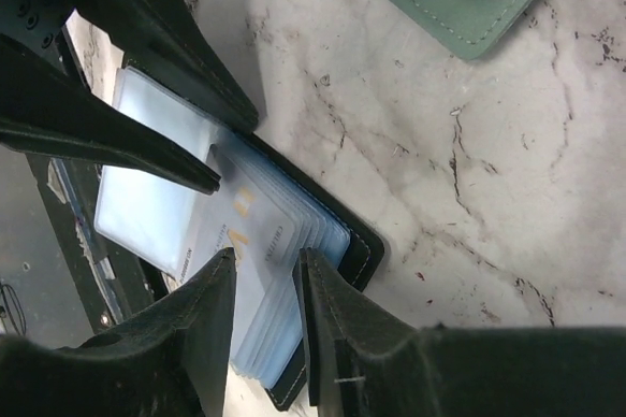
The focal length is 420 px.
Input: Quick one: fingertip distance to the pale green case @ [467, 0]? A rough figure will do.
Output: about 0.10 metres
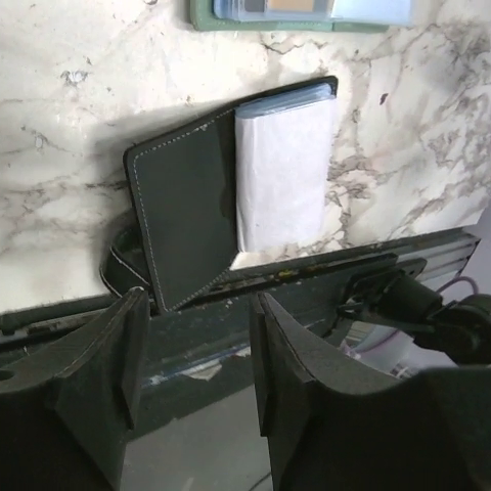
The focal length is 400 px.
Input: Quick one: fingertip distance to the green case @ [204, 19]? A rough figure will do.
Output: about 0.12 metres
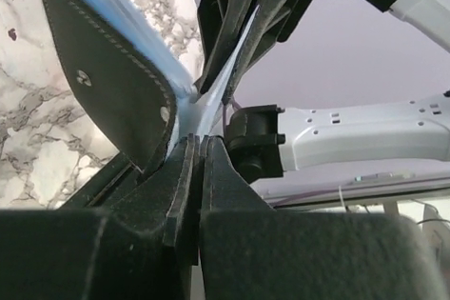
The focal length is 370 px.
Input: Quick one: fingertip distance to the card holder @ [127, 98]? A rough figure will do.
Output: about 0.03 metres
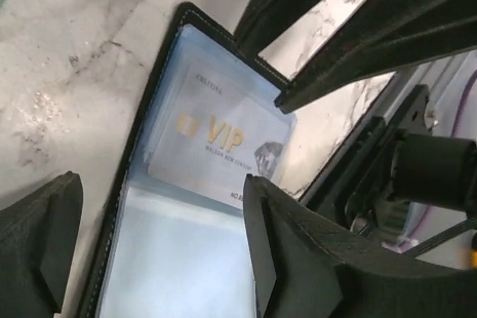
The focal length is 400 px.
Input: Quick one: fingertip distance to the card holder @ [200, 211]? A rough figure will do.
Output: about 0.06 metres
